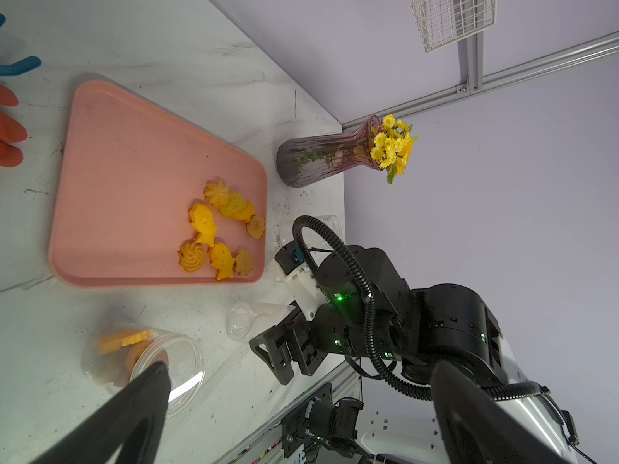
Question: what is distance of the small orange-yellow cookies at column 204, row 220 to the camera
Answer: 386 millimetres

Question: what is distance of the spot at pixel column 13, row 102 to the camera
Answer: 228 millimetres

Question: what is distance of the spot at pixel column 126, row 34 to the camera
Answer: 326 millimetres

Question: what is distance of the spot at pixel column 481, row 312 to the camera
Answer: 263 millimetres

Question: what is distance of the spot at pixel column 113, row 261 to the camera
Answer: 298 millimetres

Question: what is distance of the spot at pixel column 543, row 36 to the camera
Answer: 586 millimetres

